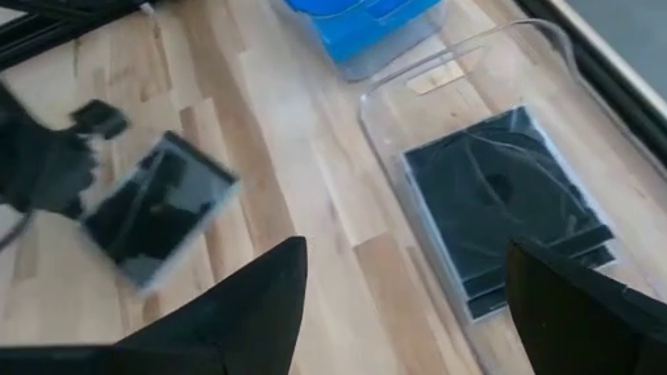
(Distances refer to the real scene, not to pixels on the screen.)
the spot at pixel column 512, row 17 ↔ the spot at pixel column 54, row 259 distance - 56 cm
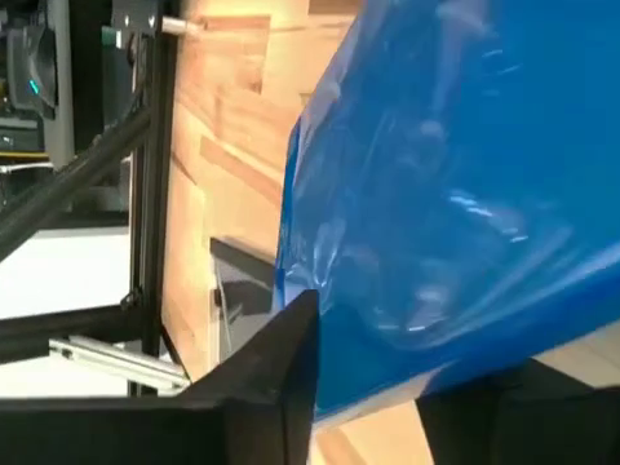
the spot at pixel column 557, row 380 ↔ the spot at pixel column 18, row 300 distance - 364 cm
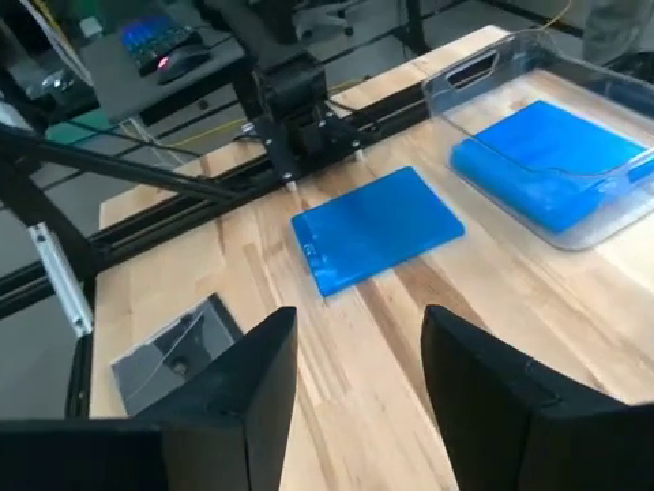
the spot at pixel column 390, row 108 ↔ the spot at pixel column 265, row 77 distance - 22 cm
